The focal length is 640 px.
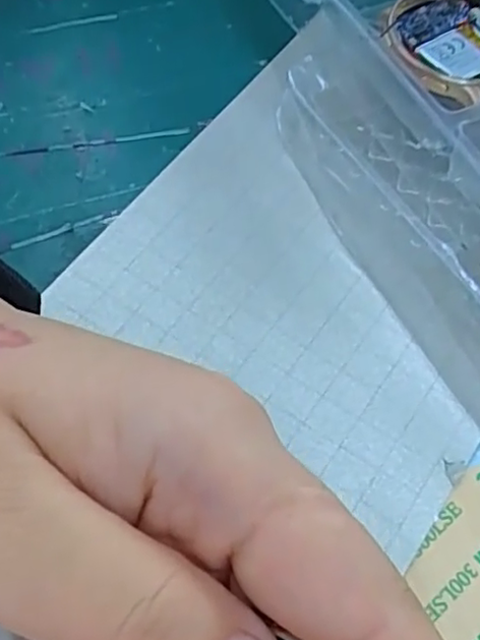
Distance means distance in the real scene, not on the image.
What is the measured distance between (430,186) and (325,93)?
4.6cm

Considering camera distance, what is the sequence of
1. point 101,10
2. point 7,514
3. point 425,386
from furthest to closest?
point 101,10 → point 425,386 → point 7,514

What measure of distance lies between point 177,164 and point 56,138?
44 millimetres

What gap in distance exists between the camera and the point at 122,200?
0.215 meters

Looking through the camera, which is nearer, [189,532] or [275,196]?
[189,532]

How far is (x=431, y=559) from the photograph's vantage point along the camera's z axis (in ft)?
0.520

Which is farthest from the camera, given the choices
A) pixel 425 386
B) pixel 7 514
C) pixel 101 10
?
pixel 101 10

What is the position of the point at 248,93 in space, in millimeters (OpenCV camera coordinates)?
(3, -82, 238)

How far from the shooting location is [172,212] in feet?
0.696

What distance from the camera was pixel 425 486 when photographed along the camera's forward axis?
166 mm

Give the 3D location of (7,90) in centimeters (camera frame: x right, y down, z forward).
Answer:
(-8.3, -8.2, 23.8)

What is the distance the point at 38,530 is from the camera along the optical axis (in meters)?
0.087

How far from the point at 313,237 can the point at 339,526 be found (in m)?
0.125

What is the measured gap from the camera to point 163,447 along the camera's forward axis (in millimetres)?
95

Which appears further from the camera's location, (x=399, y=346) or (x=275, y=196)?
(x=275, y=196)

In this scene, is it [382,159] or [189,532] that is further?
[382,159]

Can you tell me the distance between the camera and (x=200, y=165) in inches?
8.72

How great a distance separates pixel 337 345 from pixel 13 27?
0.176 meters

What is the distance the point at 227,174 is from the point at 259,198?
0.049 ft

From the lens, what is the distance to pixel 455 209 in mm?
208

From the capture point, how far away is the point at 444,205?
0.684ft

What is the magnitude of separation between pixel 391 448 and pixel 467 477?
2.1cm

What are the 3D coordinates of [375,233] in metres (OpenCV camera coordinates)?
(0.043, -0.027, 0.204)
